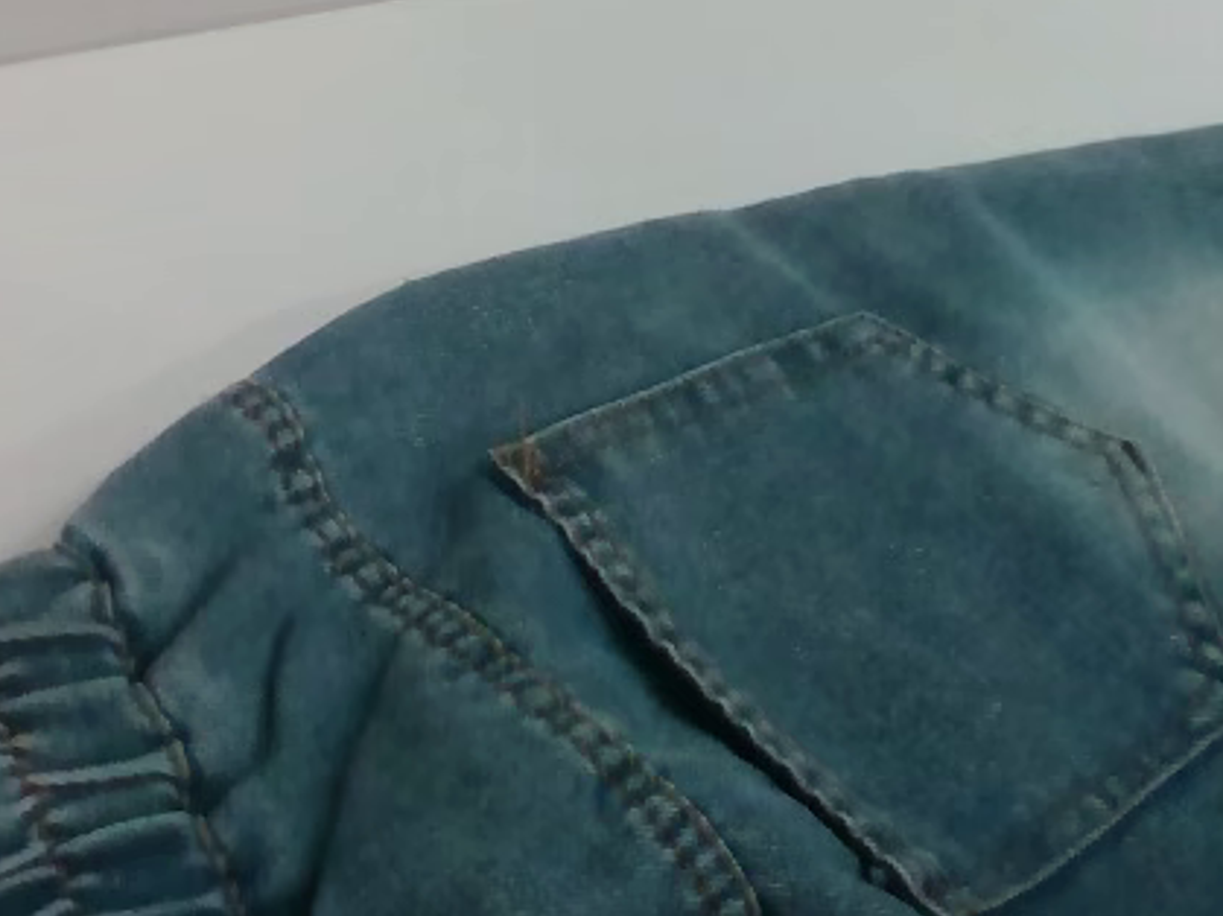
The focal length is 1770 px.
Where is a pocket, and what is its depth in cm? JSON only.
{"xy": [926, 593], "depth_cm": 38.3}
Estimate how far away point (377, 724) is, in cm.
30.9
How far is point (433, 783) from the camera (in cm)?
30.0
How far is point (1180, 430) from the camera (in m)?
0.45
